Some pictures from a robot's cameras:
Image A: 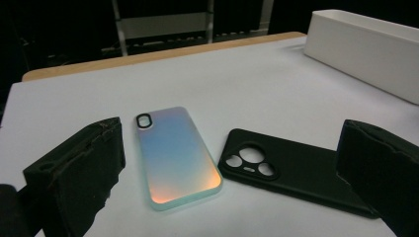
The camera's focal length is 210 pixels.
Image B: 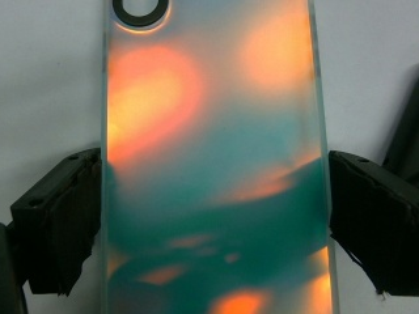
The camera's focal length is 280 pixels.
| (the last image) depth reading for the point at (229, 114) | 8.5 cm |
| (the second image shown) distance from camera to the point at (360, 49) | 10.7 cm |
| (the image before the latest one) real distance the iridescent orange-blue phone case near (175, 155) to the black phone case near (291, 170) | 12.6 cm |
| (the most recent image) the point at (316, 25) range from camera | 10.5 cm |
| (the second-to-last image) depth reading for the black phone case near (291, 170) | 22.5 cm |
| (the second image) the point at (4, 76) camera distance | 9.5 cm |
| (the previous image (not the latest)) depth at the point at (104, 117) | 29.4 cm |
